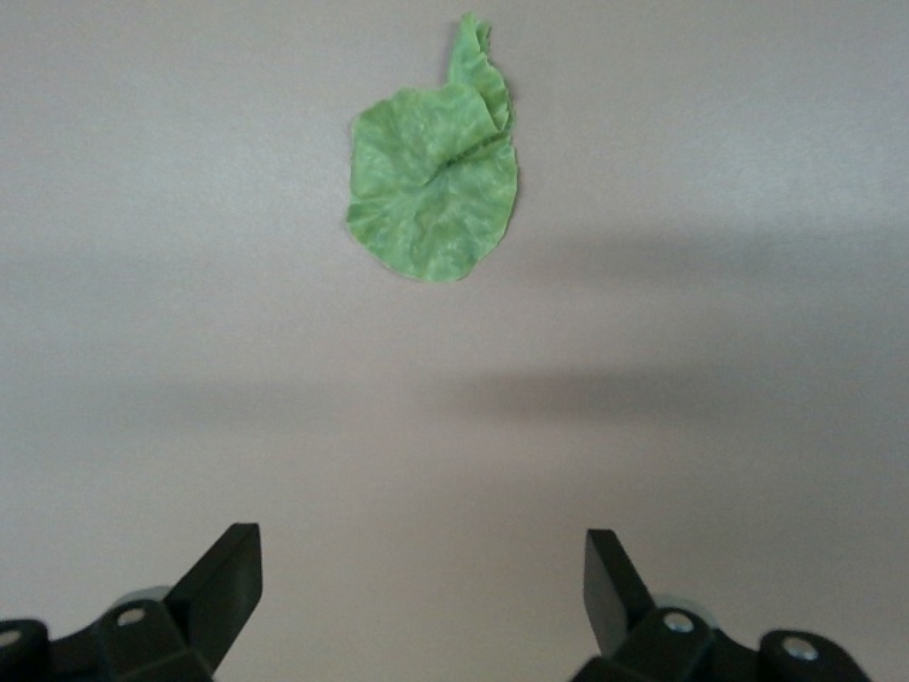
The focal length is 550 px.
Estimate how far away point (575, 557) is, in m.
0.393
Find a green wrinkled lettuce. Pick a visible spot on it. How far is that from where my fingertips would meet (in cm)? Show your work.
Where the fingertips would meet: at (424, 555), depth ≈ 16.4 cm
Green wrinkled lettuce: at (433, 169), depth ≈ 32.9 cm
Ahead = object depth − fingertip depth = 32.9 − 16.4 = 16.5 cm
Right of the fingertips ≈ -0.5 cm
Down from the fingertips ≈ -16.8 cm
Distance = √(ahead² + right² + down²) = √(16.5² + (-0.5)² + (-16.8)²) = 23.6 cm
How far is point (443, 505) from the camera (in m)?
0.389
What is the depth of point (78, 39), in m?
0.330
